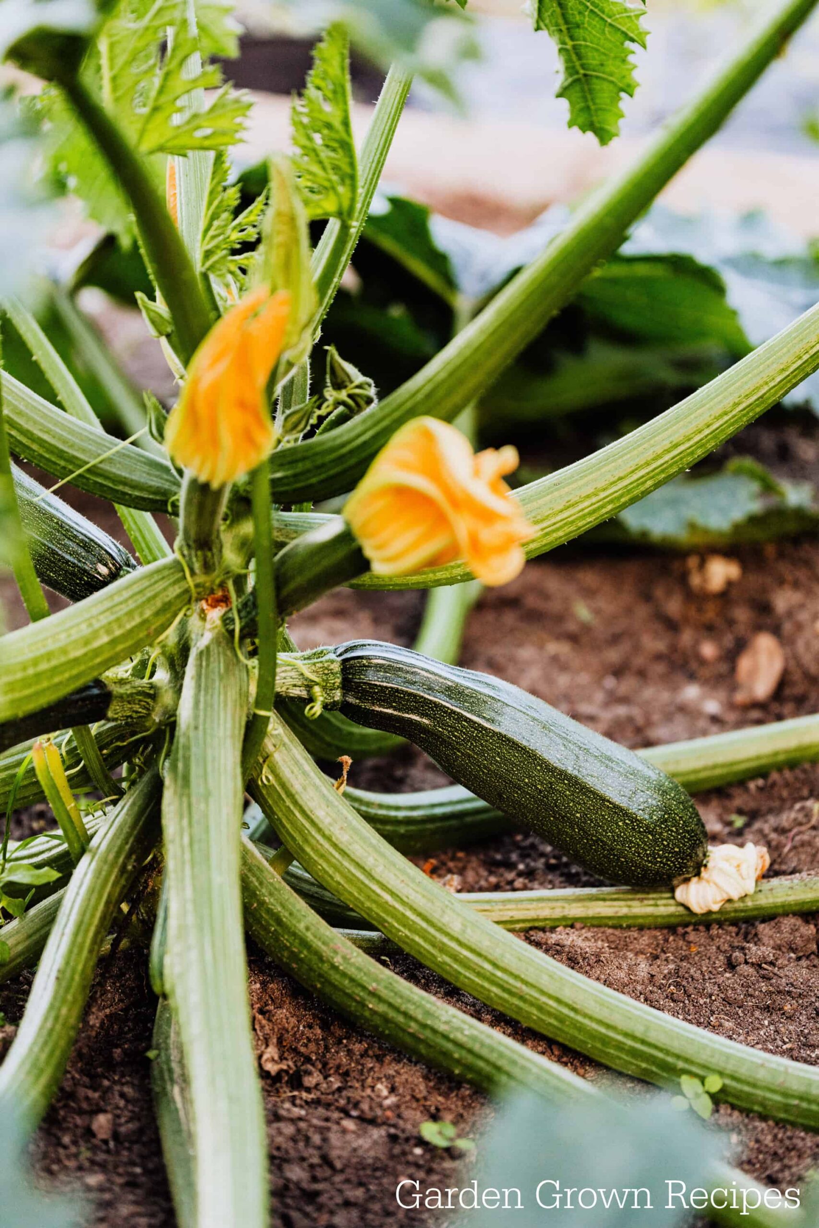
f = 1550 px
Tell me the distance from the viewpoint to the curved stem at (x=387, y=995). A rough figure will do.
653 mm

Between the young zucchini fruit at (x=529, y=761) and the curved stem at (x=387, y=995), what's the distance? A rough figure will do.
136 mm

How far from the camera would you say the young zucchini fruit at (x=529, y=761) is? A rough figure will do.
730 mm

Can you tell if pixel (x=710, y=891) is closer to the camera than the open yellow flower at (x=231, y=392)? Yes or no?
No

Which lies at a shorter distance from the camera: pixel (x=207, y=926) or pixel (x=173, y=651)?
Pixel (x=207, y=926)

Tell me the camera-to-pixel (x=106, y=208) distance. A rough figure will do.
641 mm

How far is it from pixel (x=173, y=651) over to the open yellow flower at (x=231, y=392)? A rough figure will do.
169 mm

